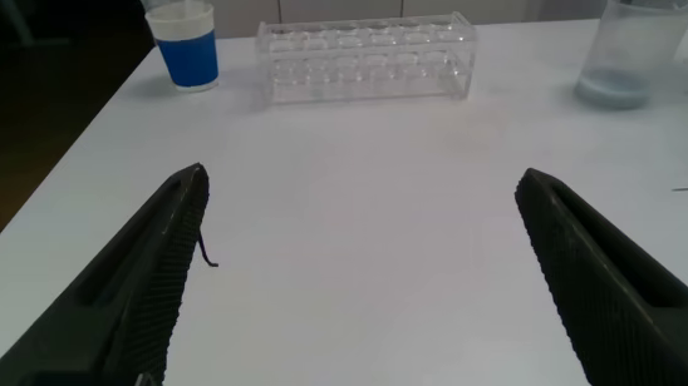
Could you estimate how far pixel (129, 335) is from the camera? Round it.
7cm
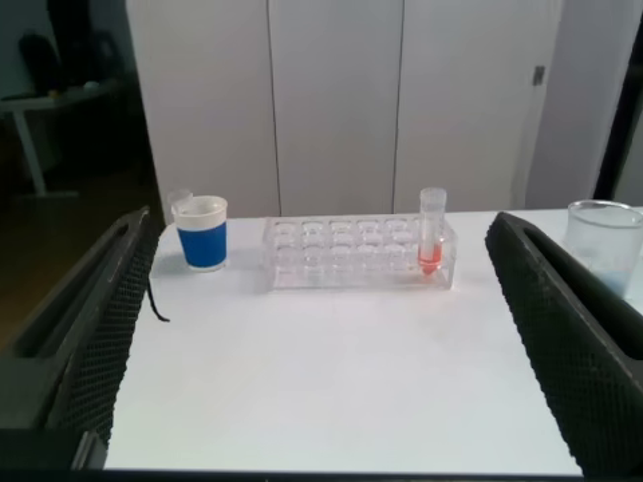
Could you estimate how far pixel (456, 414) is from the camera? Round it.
38cm
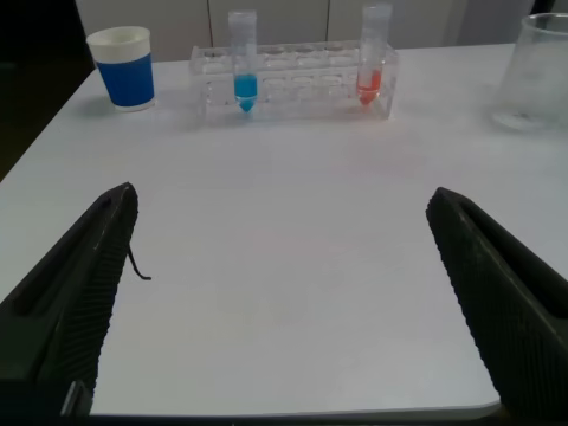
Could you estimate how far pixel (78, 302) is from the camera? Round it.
7cm
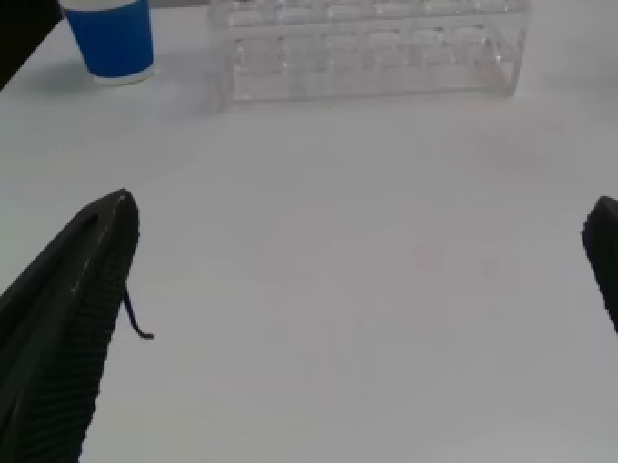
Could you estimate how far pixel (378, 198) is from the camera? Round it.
37cm
